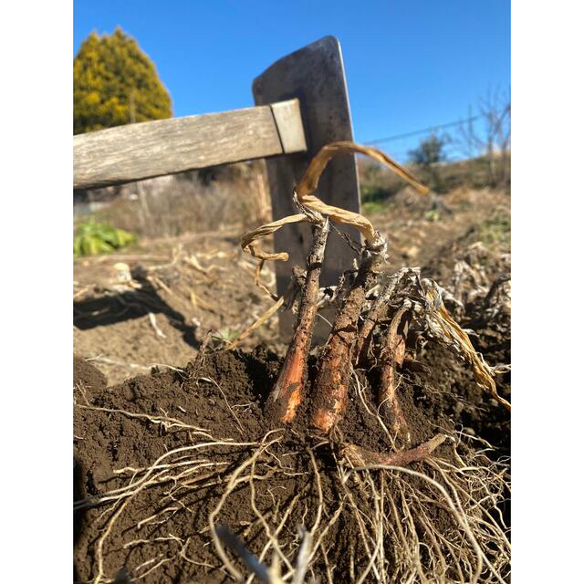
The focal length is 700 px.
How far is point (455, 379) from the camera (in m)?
0.474
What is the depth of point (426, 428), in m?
0.393
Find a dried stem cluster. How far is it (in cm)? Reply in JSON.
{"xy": [357, 315], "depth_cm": 39.2}
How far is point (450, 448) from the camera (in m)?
0.389
